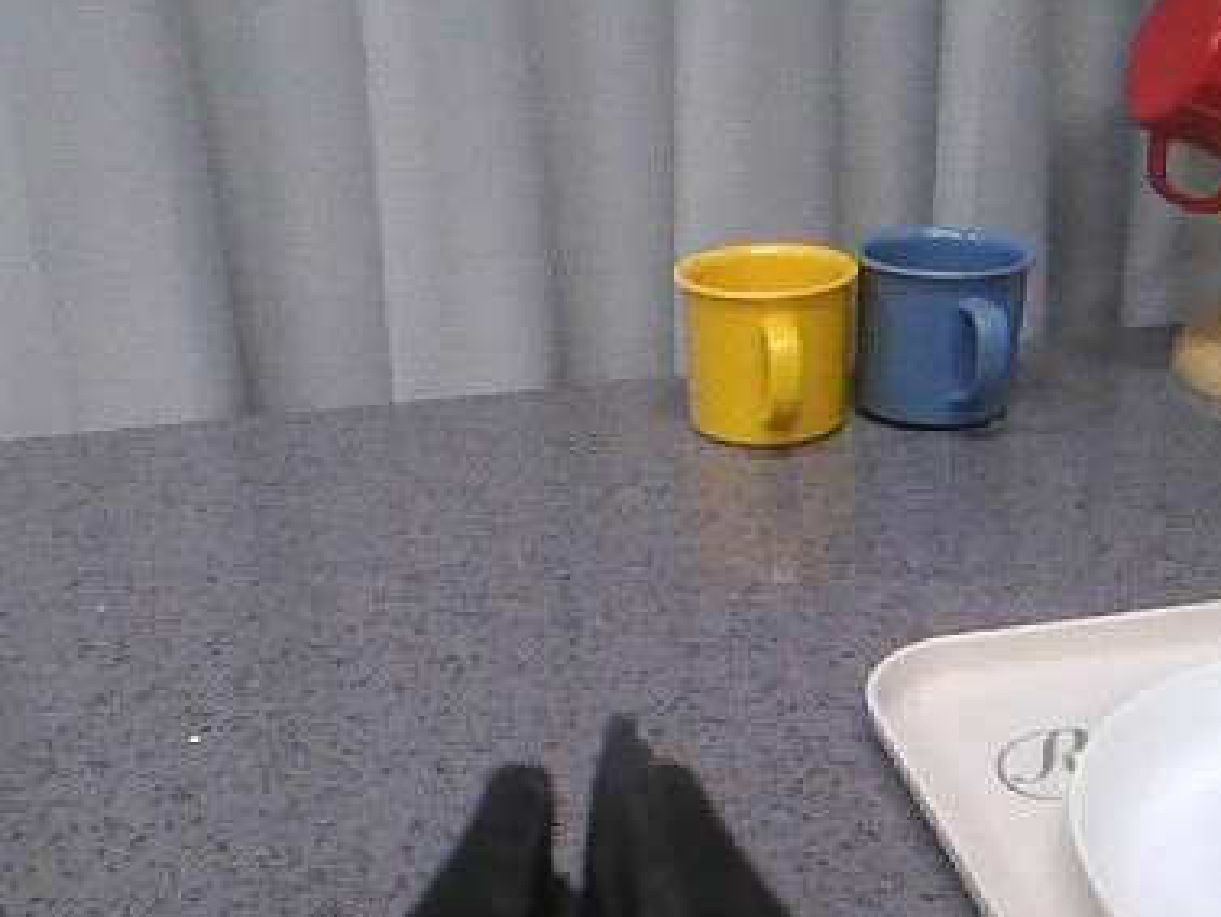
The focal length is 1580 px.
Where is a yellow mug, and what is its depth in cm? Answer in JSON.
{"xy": [772, 302], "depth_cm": 62.6}
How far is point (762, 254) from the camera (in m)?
0.69
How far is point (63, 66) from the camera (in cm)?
65.0
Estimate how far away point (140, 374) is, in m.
0.71
